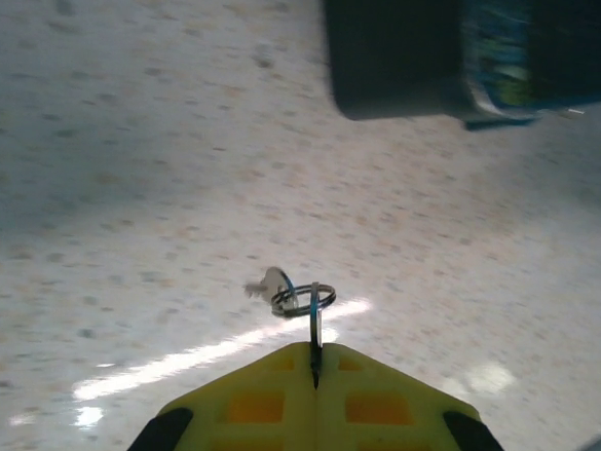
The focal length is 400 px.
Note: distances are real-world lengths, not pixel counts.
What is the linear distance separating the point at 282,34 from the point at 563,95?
0.10 metres

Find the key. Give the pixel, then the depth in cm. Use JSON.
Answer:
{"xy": [314, 328], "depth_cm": 8.8}

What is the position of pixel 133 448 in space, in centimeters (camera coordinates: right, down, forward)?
(-2.3, 3.0, 5.4)

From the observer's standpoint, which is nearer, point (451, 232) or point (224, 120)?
point (224, 120)

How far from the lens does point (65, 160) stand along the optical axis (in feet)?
0.42

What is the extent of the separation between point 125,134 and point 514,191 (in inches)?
7.73

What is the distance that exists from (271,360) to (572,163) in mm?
239

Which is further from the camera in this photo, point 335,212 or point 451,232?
point 451,232

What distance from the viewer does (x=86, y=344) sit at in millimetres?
140

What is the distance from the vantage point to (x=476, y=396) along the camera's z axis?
0.772ft

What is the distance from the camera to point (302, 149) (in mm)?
161

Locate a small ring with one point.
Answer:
(303, 300)

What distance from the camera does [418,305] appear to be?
7.96 inches

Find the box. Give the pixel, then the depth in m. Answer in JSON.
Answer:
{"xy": [476, 45], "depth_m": 0.094}

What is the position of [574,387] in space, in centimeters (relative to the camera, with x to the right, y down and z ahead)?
(19.7, 11.6, 28.0)

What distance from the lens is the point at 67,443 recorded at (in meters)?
0.14

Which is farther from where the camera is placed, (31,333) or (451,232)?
(451,232)

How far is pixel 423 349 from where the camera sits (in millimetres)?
210

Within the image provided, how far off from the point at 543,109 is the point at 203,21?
11.2cm

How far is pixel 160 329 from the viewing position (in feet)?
0.49
